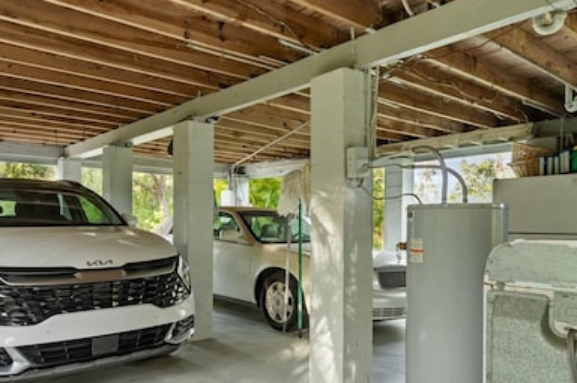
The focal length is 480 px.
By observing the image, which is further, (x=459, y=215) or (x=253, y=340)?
(x=253, y=340)

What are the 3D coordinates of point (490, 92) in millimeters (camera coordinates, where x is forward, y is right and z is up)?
(5555, 2183, 1053)

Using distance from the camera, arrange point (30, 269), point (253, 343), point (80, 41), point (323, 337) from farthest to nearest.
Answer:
1. point (253, 343)
2. point (80, 41)
3. point (323, 337)
4. point (30, 269)

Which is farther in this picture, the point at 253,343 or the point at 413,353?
the point at 253,343

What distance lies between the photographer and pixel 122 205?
243 inches

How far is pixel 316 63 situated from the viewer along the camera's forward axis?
3700 mm

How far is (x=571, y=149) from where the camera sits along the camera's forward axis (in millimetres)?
5788

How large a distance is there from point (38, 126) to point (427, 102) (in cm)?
516

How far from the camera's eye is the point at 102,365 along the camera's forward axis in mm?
2805

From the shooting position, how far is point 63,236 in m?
3.06

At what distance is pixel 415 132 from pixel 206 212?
3.98m

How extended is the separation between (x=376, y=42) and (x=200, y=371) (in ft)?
8.96

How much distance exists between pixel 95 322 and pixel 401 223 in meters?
6.48

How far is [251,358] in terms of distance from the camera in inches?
160

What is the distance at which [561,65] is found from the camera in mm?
4436

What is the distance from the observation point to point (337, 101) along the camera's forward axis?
11.1ft

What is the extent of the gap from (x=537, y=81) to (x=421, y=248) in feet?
11.1

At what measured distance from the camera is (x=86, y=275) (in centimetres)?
283

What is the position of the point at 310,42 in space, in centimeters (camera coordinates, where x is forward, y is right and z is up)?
(358, 14, 105)

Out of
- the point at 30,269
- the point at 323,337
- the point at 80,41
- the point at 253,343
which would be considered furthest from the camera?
the point at 253,343

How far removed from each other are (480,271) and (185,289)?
197 cm

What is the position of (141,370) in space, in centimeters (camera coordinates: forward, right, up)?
(359, -116, -142)

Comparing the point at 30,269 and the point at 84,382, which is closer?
the point at 30,269
